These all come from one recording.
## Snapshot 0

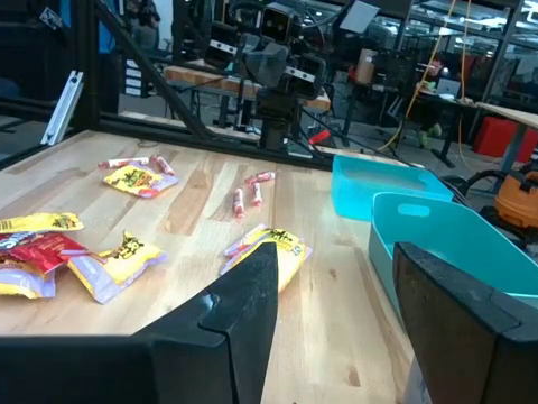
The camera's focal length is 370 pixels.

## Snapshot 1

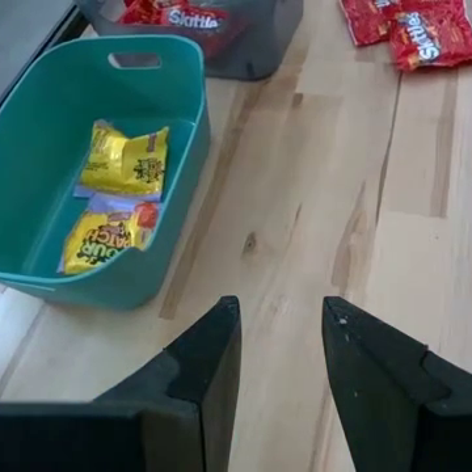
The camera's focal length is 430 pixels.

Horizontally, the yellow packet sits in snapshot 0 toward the left.
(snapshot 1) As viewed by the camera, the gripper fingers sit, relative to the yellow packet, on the right.
